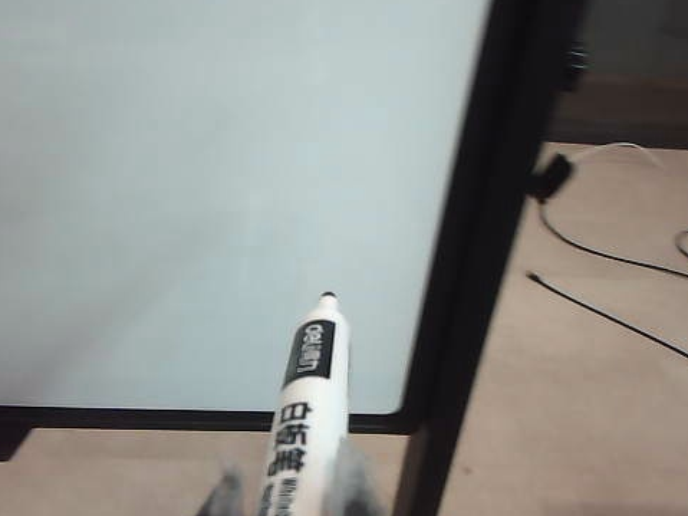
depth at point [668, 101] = 2.579 meters
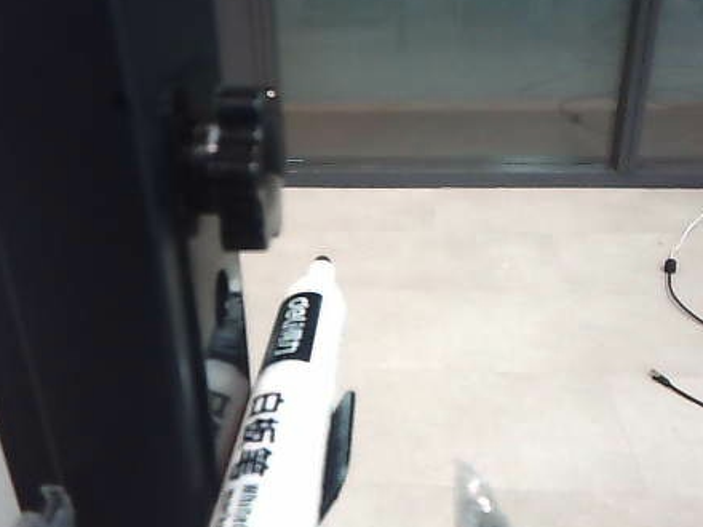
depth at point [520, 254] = 1.933 meters
